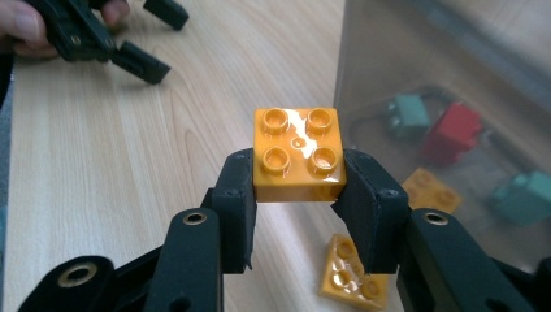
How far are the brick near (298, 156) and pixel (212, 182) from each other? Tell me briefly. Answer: ~11.3 cm
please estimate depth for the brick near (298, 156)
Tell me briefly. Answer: 9.9 cm, roughly.
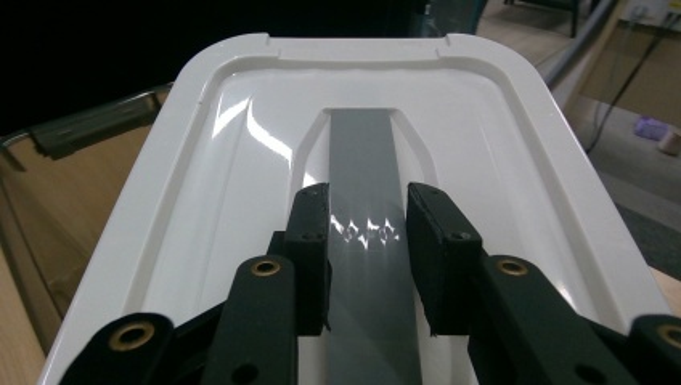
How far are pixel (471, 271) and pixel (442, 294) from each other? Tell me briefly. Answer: ~0.8 cm
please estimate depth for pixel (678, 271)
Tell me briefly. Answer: 111.5 cm, roughly.
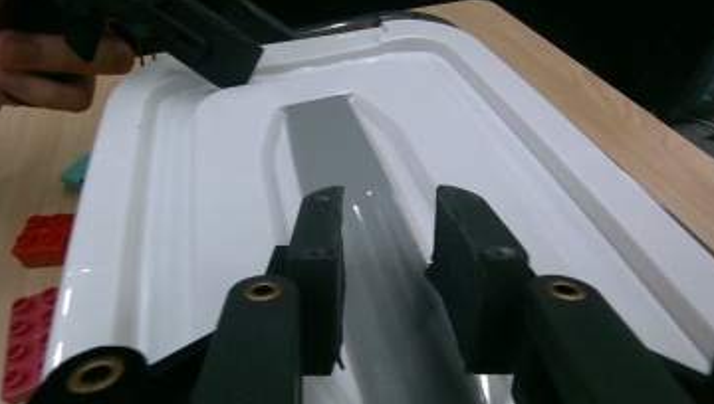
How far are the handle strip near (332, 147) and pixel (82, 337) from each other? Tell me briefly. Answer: ~10.8 cm
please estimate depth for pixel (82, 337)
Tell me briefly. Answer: 9.8 cm, roughly.
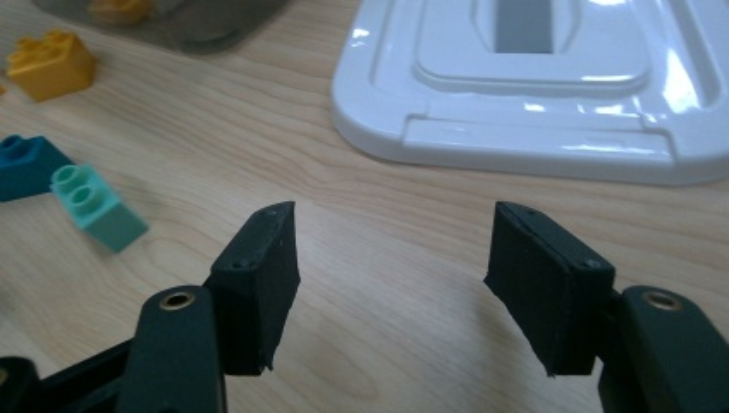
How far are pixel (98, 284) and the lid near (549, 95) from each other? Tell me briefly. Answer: ~19.0 cm
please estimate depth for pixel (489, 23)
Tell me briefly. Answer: 18.1 cm, roughly.
